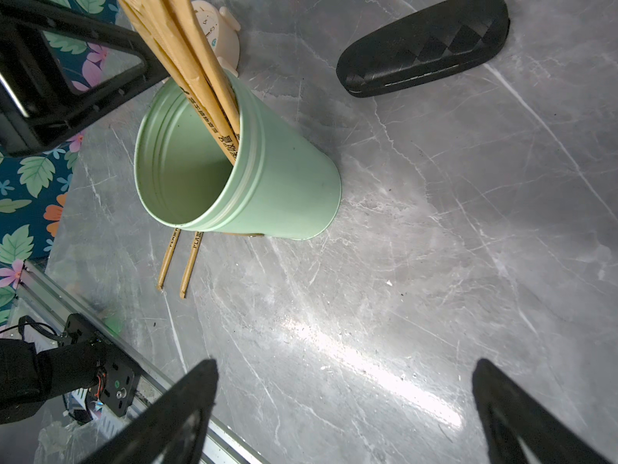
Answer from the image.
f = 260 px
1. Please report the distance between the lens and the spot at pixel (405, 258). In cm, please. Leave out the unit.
25.7
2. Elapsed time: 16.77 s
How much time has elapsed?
The elapsed time is 16.77 seconds.
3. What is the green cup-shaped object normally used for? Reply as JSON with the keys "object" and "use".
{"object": "green cup-shaped container", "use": "holding drinks or small items"}
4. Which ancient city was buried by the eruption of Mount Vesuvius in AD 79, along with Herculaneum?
Pompeii
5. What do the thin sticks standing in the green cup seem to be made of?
Wood or bamboo
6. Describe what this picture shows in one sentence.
A pale green cup holding several thin sticks stands on a grey marble-patterned surface, with a black elongated case nearby, a small pinkish object behind the cup, and parts of robotic equipment around the edges.
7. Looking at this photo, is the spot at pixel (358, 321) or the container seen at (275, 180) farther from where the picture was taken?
spot at pixel (358, 321)
